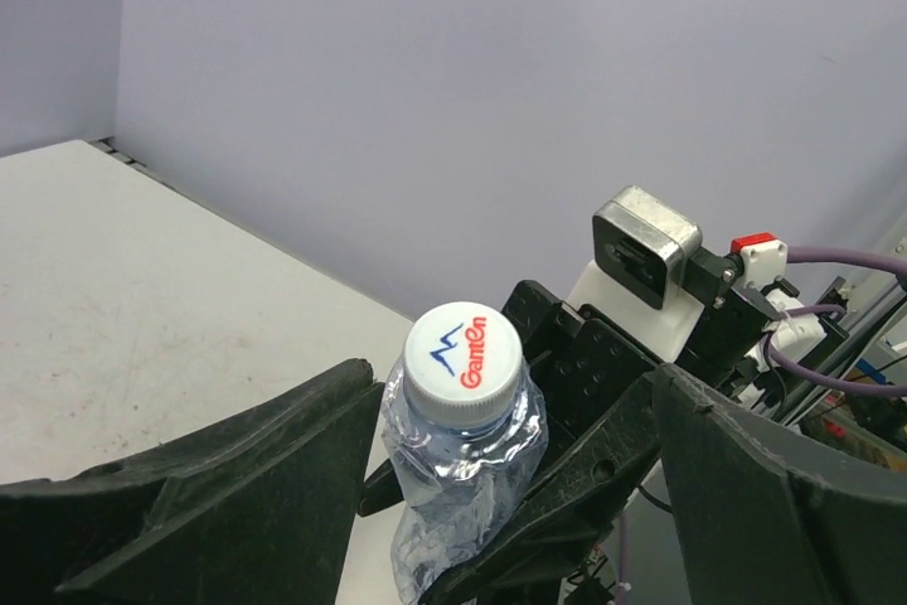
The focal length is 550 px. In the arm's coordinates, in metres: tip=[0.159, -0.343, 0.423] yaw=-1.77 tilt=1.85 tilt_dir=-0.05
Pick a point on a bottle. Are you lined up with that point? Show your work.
Bottle: pixel (464, 415)
Going straight down, the gripper lands at: (511, 371)
Offset right in the image ~ -0.008 m
Offset up in the image ~ -0.012 m
Image right, in the arm's axes = (cos(yaw), sin(yaw)) = (cos(-1.77), sin(-1.77)) = (-0.198, -0.980)
Image up, in the arm's axes = (-sin(yaw), cos(yaw)) = (0.980, -0.198)
Move = offset right * image right + offset up * image up = -0.008 * (-0.198, -0.980) + (-0.012) * (0.980, -0.198) = (-0.010, 0.010) m
Goal = tip + move = (0.159, -0.343) + (-0.010, 0.010) = (0.149, -0.333) m
Length of the move = sqrt((-0.010)**2 + 0.010**2) = 0.014 m
Lined up (within 0.02 m)? 0.014 < 0.02, so yes
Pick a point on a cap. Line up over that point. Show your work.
Cap: pixel (464, 343)
Going straight down, the gripper lands at: (511, 371)
Offset right in the image ~ -0.015 m
Offset up in the image ~ 0.001 m
Image right, in the arm's axes = (cos(yaw), sin(yaw)) = (cos(-1.77), sin(-1.77)) = (-0.198, -0.980)
Image up, in the arm's axes = (-sin(yaw), cos(yaw)) = (0.980, -0.198)
Move = offset right * image right + offset up * image up = -0.015 * (-0.198, -0.980) + 0.001 * (0.980, -0.198) = (0.004, 0.015) m
Goal = tip + move = (0.159, -0.343) + (0.004, 0.015) = (0.163, -0.328) m
Length of the move = sqrt(0.004**2 + 0.015**2) = 0.016 m
Lined up to begin with (within 0.02 m)? 0.016 < 0.02, so yes
